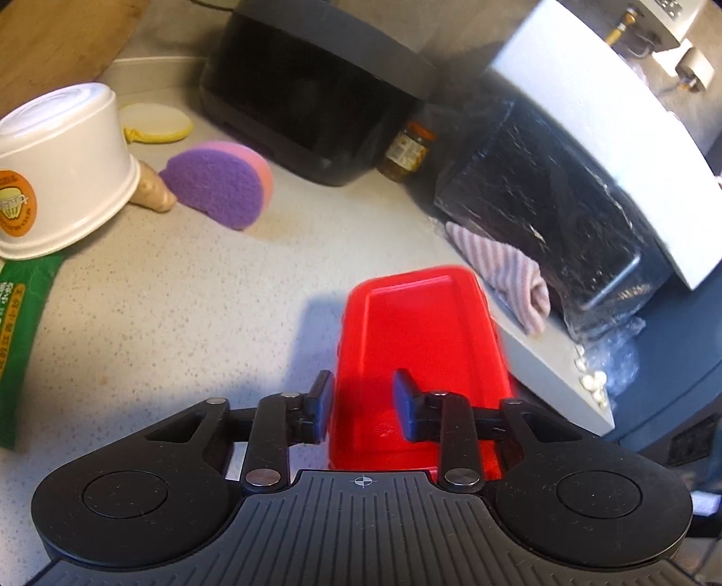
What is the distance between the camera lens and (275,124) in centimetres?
38.5

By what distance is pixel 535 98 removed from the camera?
384mm

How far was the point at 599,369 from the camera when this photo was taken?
544 millimetres

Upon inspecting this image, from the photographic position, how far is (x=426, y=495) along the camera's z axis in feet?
0.180

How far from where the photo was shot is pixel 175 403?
0.571ft

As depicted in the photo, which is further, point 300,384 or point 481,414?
point 300,384

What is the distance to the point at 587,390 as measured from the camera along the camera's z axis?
1.630 ft

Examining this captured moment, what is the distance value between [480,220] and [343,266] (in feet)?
0.984

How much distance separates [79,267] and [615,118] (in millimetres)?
662

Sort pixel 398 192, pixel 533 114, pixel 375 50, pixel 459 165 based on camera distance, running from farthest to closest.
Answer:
1. pixel 398 192
2. pixel 459 165
3. pixel 533 114
4. pixel 375 50

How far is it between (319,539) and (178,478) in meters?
0.032

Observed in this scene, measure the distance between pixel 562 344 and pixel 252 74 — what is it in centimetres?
67.9

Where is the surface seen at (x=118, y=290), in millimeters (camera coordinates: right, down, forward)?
(-173, -3, 196)

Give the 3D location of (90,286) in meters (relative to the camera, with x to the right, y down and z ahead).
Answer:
(-0.191, -0.006, 0.182)

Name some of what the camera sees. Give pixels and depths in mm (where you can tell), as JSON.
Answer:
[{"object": "red tray", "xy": [422, 334]}, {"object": "counter", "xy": [181, 316], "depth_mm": 215}]

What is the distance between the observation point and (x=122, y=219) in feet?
0.765

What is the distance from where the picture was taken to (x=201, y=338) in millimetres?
214

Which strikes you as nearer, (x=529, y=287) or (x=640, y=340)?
(x=529, y=287)
